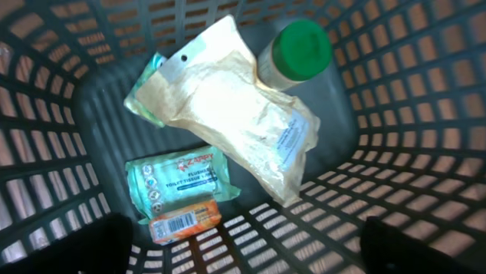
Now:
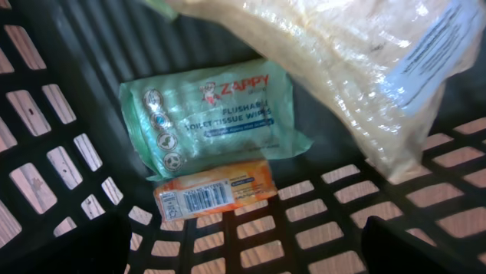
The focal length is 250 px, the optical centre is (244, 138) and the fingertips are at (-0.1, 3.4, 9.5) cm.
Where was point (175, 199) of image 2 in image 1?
[162, 225]
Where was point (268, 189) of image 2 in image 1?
[216, 214]
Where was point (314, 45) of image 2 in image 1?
[234, 138]
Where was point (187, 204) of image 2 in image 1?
[169, 227]
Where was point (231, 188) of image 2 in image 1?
[195, 215]
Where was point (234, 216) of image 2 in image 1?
[197, 241]
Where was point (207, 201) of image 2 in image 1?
[181, 224]
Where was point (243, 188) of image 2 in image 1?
[202, 214]
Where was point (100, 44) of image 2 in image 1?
[116, 140]
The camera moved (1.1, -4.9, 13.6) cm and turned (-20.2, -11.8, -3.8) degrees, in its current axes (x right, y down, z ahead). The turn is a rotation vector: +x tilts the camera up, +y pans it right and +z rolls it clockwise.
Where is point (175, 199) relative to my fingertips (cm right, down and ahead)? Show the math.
In image 1: (162, 225)
Lens distortion: small
With the camera's turn undone = (162, 225) rotated by (20.2, 11.8, 3.8) degrees = (217, 128)
Parallax in y = 128 - 199 = -71 px
Pixels from centre = 128 - 138 = -10 px
Depth = (focal length * move down - pixels from centre * move ahead) / parallax = (250 * (-4.9) - (-10) * 13.6) / (-71) = (-1225 - (-136)) / (-71) = -1089 / (-71) = 15.3 cm
Right of the camera = (x - centre x) * depth / focal length = (175 - 244) * 15.3 / 250 = -4.2 cm
Down from the camera = (y - centre y) * depth / focal length = (199 - 138) * 15.3 / 250 = 3.7 cm
Offset = (right, down, depth) - fingertips = (-4.2, 3.7, 15.3) - (-0.1, 3.4, 9.5) = (-4.1, 0.3, 5.8) cm
Would the fingertips close on that exact spot? no
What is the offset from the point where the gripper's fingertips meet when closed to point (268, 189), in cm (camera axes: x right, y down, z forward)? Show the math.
In image 1: (216, 214)
Lens distortion: small
With the camera's turn undone = (216, 214) rotated by (20.2, 11.8, 3.8) degrees = (266, 123)
Parallax in y = 123 - 189 = -66 px
Pixels from centre = 123 - 138 = -15 px
Depth = (focal length * move down - pixels from centre * move ahead) / parallax = (250 * (-4.9) - (-15) * 13.6) / (-66) = (-1225 - (-204)) / (-66) = -1021 / (-66) = 15.5 cm
Right of the camera = (x - centre x) * depth / focal length = (268 - 244) * 15.5 / 250 = 1.5 cm
Down from the camera = (y - centre y) * depth / focal length = (189 - 138) * 15.5 / 250 = 3.2 cm
Offset = (right, down, depth) - fingertips = (1.5, 3.2, 15.5) - (-0.1, 3.4, 9.5) = (1.6, -0.2, 6.0) cm
Would the fingertips close on that exact spot? no
